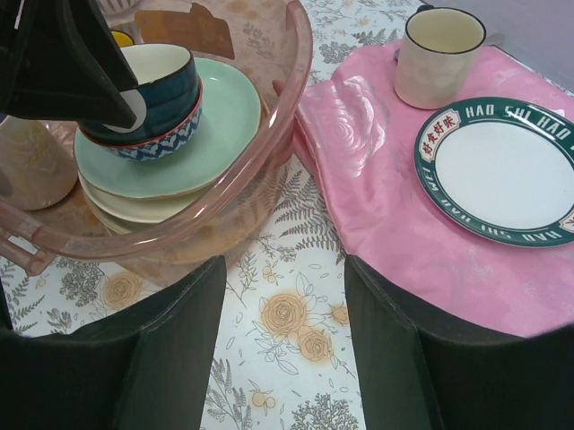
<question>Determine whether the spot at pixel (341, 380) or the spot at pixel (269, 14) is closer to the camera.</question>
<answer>the spot at pixel (341, 380)</answer>
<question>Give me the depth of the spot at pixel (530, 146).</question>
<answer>40.1 cm</answer>
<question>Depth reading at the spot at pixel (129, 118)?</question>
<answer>25.6 cm</answer>
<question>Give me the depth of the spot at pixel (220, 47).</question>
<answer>45.0 cm</answer>
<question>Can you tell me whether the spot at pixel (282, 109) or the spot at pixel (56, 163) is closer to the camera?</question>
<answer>the spot at pixel (282, 109)</answer>
